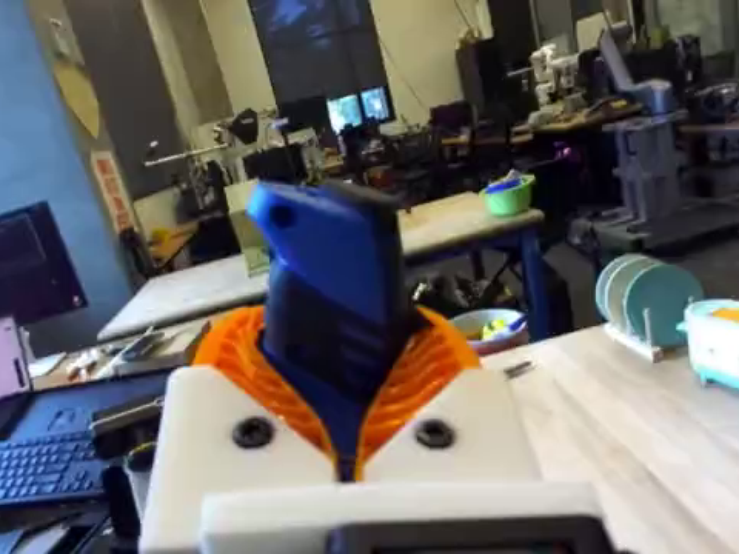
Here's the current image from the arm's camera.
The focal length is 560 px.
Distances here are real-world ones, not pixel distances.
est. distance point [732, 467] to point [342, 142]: 4.57 metres
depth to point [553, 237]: 3.48 metres
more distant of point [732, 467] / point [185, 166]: point [185, 166]
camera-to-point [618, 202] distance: 3.67 metres
